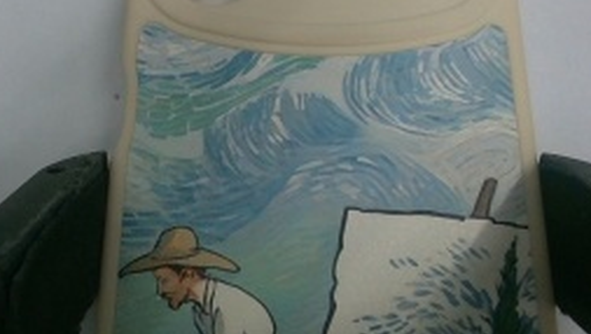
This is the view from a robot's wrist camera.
how far away is the spot at (297, 157) from the spot at (218, 244)
(A) 0.02 m
(B) 0.03 m
-> A
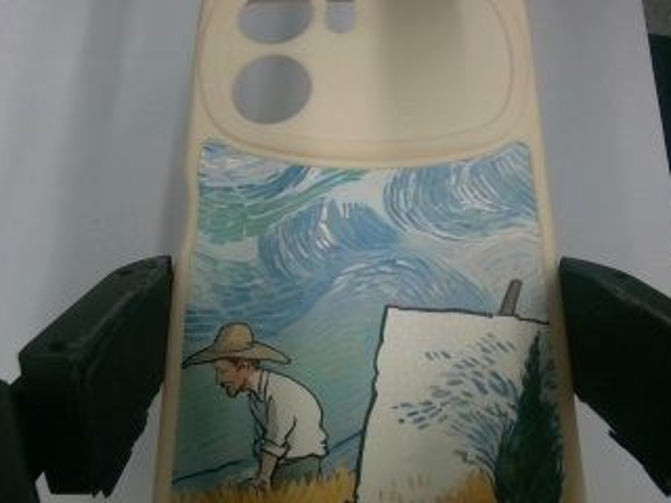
how far away is the spot at (152, 311) from the spot at (573, 403)
(A) 0.07 m
(B) 0.11 m
-> A
